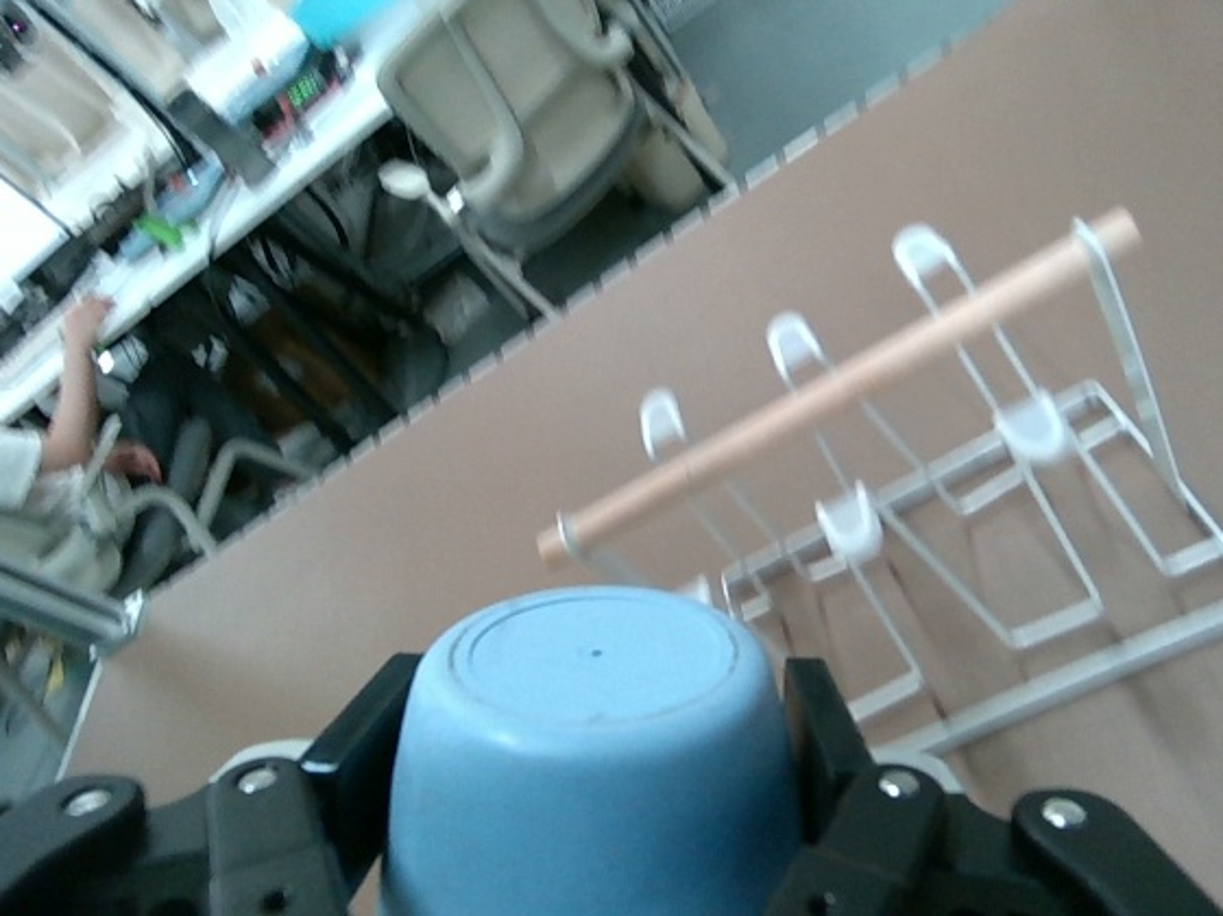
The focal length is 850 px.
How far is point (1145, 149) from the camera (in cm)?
51.9
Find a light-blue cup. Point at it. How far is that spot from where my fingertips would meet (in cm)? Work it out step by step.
Where the fingertips would meet: pixel (607, 721), depth ~ 16.4 cm
Light-blue cup: pixel (594, 768), depth ~ 10.4 cm
Ahead = object depth - fingertip depth = 10.4 - 16.4 = -6.0 cm
Right of the fingertips ~ 0.2 cm
Down from the fingertips ~ -1.7 cm
Straight-line distance = sqrt(ahead**2 + right**2 + down**2) = sqrt((-6.0)**2 + 0.2**2 + (-1.7)**2) = 6.2 cm
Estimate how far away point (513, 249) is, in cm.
178.1
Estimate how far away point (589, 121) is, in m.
1.676
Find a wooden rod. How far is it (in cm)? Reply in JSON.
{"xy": [1062, 262], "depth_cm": 28.7}
